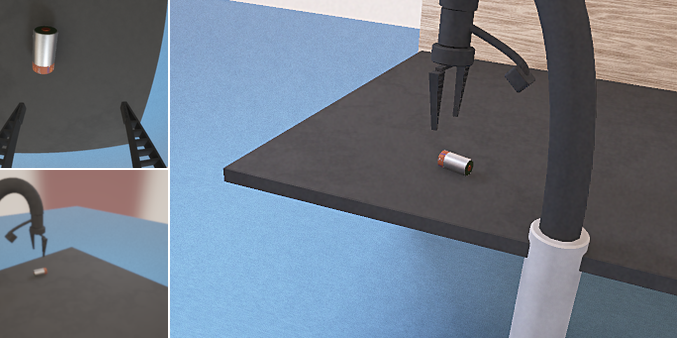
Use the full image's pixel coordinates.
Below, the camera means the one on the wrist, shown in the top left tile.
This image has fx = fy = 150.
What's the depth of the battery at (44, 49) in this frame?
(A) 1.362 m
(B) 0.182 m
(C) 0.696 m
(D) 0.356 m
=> B
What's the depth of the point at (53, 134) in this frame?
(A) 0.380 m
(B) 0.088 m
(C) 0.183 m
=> A
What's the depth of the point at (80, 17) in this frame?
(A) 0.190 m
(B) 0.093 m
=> A
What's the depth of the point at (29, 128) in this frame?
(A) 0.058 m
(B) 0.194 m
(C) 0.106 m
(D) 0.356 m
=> D
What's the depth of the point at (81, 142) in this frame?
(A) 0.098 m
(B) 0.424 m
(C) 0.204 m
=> B
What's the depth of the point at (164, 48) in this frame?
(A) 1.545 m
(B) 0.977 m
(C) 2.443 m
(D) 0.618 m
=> B
